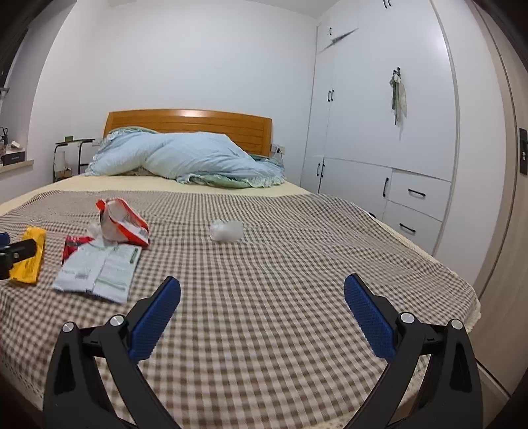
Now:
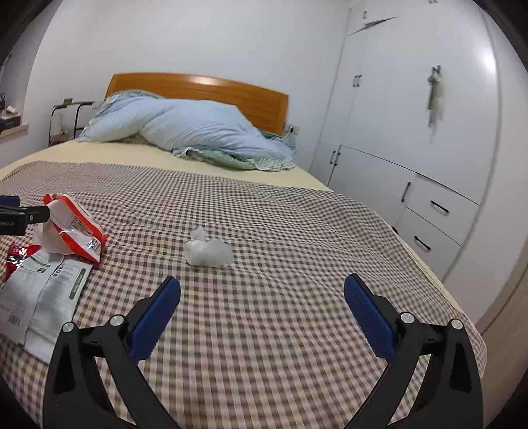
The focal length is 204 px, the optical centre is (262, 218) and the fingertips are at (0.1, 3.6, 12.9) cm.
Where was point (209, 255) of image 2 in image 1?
[228, 232]
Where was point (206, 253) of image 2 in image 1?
[226, 230]
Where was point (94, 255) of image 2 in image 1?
[144, 239]
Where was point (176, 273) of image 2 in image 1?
[205, 253]
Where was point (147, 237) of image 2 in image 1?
[179, 231]
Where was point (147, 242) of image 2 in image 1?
[179, 234]
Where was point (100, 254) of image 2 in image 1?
[148, 239]
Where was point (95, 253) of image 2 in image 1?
[145, 238]
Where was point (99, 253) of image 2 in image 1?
[147, 238]
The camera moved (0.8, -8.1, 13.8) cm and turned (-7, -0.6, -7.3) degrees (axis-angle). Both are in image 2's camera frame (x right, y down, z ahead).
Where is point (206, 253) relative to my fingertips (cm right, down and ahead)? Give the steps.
Same point in image 1: (226, 230)
Lens distortion: small
Corrected for the turn = (226, 230) rotated by (7, 0.6, 7.3) degrees = (228, 201)
Shift in y = 201 - 253 = -52 px
Pixels from centre = 201 - 218 = -17 px
Depth = (focal length * move down - pixels from centre * move ahead) / shift = (204 * (-8.1) - (-17) * 13.8) / (-52) = (-1652.4 - (-234.6)) / (-52) = -1417.8 / (-52) = 27.3 cm
Right of the camera: about -7.8 cm
Down from the camera: about 4.8 cm
Offset = (right, down, depth) - fingertips = (-7.8, 4.8, 27.3) - (0.1, 3.6, 12.9) = (-7.9, 1.2, 14.4) cm
Between the fingers? no
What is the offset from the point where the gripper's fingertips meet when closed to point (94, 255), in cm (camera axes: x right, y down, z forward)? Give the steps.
Same point in image 1: (144, 239)
Lens distortion: too large to triangulate
Depth: about 20.6 cm
Right of the camera: about -23.2 cm
Down from the camera: about 5.1 cm
Offset = (right, down, depth) - fingertips = (-23.2, 5.1, 20.6) - (0.1, 3.6, 12.9) = (-23.3, 1.5, 7.7) cm
Between the fingers? no
